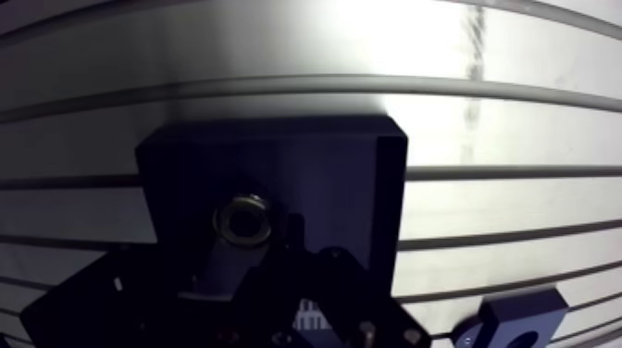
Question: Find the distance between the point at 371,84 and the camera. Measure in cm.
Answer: I'd say 17.4 cm.

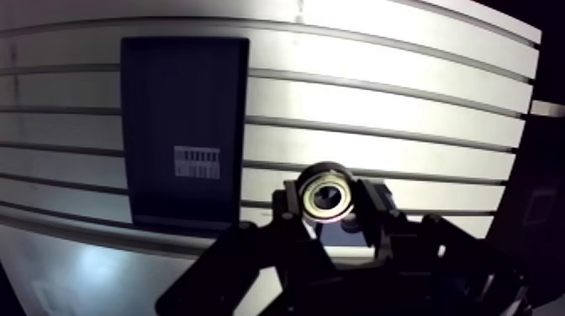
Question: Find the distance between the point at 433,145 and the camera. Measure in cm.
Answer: I'd say 35.0 cm.

